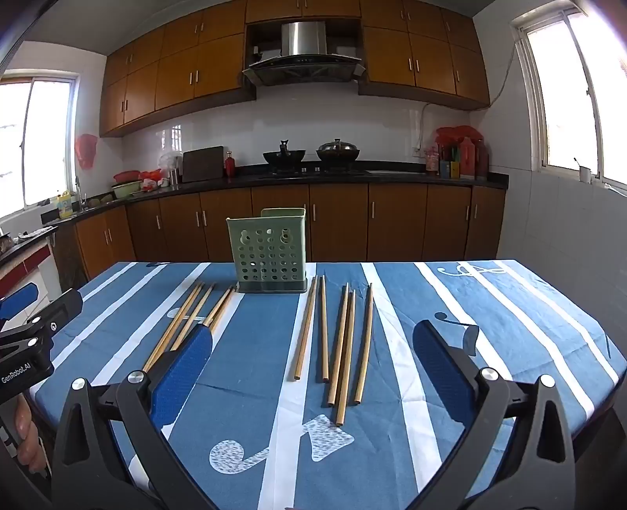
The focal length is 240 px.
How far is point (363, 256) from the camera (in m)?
1.65
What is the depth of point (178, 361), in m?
0.07
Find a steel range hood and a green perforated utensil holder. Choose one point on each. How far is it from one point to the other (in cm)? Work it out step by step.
Steel range hood: at (303, 61), depth: about 127.8 cm
Green perforated utensil holder: at (269, 243), depth: about 40.3 cm
Gap in the image plane: about 131.9 cm
Depth gap = 127.8 - 40.3 = 87.5 cm
Total distance = sqrt(gap in the image plane^2 + depth gap^2) = sqrt(131.9^2 + 87.5^2) = 158.3 cm
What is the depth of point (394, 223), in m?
1.55
